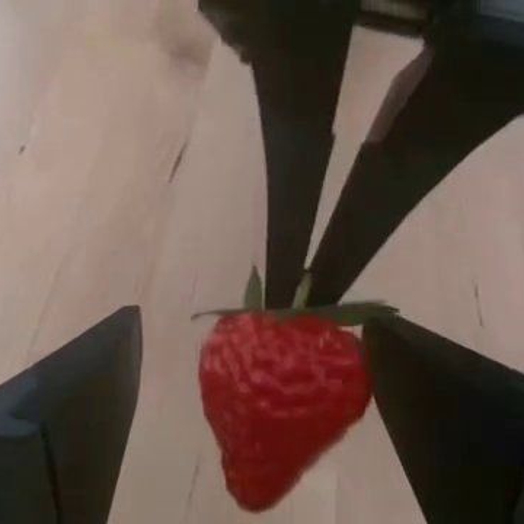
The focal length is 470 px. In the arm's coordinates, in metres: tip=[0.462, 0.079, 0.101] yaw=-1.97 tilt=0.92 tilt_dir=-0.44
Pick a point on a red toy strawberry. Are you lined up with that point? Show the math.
Red toy strawberry: pixel (284, 380)
Where the gripper would land if lowered vertically: (244, 340)
Offset right in the image ≈ 0.003 m
Offset up in the image ≈ -0.016 m
Image right, in the arm's axes = (cos(yaw), sin(yaw)) = (cos(-1.97), sin(-1.97)) = (-0.389, -0.921)
Image up, in the arm's axes = (-sin(yaw), cos(yaw)) = (0.921, -0.389)
Move = offset right * image right + offset up * image up = 0.003 * (-0.389, -0.921) + (-0.016) * (0.921, -0.389) = (-0.016, 0.003) m
New position = tip + move = (0.462, 0.079) + (-0.016, 0.003) = (0.446, 0.082) m
Length of the move = sqrt((-0.016)^2 + 0.003^2) = 0.016 m
Lined up (within 0.02 m)? 0.016 < 0.02, so yes
